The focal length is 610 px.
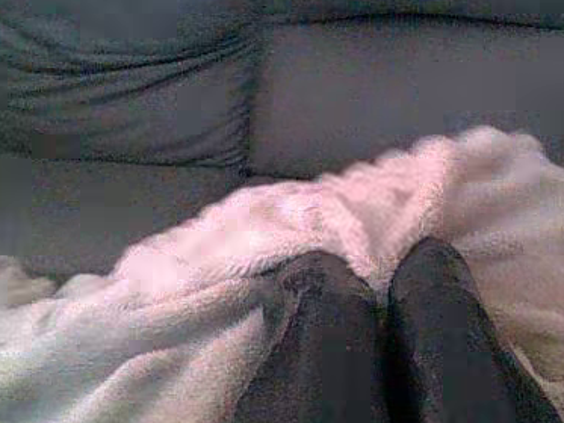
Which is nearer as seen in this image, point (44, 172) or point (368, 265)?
point (368, 265)

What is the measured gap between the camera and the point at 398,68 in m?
0.87

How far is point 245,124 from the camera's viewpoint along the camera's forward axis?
3.147 feet

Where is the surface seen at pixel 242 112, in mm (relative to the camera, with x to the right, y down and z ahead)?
(-60, -154, 958)

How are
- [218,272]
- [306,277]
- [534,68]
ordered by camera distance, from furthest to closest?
1. [534,68]
2. [218,272]
3. [306,277]

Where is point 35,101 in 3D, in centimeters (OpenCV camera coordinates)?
(-38.1, -17.0, 97.4)

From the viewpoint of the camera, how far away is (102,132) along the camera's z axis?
96.3 centimetres

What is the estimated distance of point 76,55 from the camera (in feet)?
3.09

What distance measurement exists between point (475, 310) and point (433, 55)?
33.18 inches

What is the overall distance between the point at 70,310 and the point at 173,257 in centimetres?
2.2

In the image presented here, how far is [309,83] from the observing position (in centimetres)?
91.3

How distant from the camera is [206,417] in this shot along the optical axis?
3.45 inches

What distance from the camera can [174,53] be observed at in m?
0.94

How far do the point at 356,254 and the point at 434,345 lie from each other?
3.3 cm

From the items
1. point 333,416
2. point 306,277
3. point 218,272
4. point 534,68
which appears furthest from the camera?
point 534,68

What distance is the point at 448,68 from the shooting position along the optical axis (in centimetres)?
85.4

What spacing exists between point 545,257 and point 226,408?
70 millimetres

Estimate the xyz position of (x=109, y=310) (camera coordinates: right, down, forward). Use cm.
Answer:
(-3.1, 1.8, 11.1)

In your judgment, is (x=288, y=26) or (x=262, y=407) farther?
(x=288, y=26)

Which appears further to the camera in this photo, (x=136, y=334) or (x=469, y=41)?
(x=469, y=41)

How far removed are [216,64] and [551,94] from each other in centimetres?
49.4

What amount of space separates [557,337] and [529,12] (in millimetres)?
837

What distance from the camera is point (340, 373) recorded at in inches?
2.52
